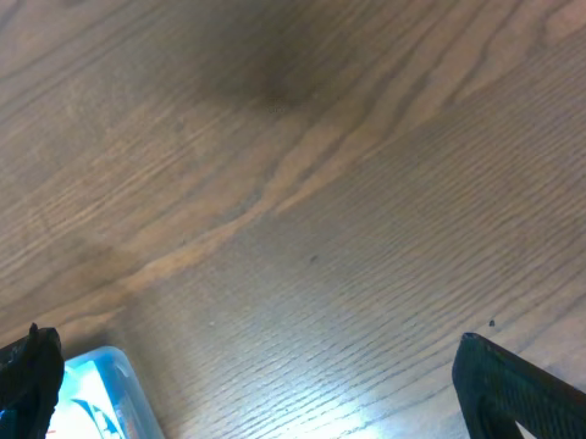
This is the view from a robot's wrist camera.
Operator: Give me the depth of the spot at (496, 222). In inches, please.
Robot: 11.2in, roughly.
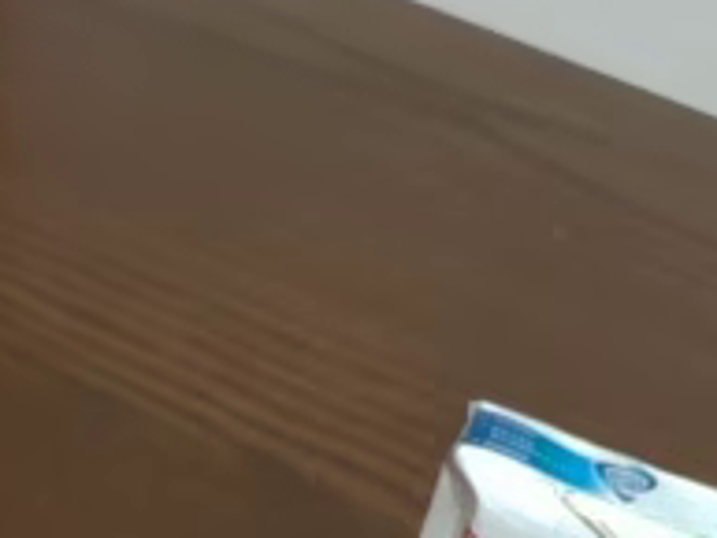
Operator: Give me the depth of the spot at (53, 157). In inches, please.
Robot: 19.1in, roughly.
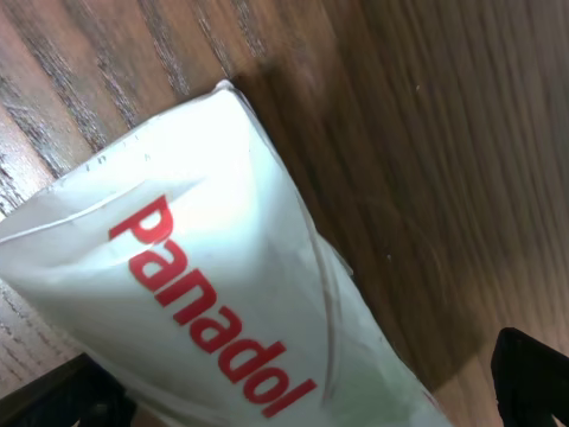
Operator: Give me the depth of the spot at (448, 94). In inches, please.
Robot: 4.1in, roughly.
